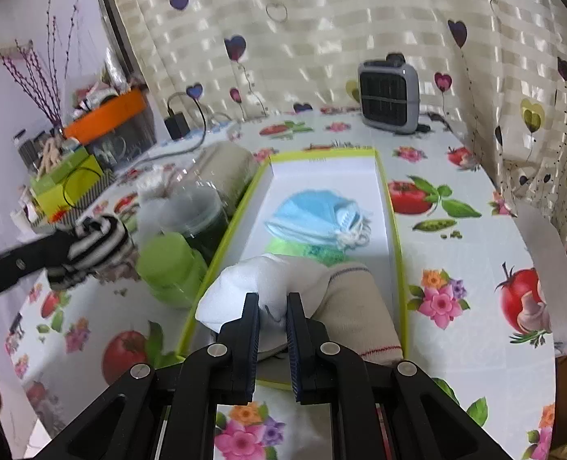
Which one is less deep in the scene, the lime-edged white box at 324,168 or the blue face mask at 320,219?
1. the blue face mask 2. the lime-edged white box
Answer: 1
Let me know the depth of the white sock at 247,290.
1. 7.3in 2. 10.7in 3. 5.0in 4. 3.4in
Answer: 3
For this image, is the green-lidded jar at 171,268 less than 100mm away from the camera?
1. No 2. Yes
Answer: 1
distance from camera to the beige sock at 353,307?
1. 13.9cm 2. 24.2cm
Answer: 1
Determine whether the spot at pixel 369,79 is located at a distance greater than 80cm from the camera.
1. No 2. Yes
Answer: 1
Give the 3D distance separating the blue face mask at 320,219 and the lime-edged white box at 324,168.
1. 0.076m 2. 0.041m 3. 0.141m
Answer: 3
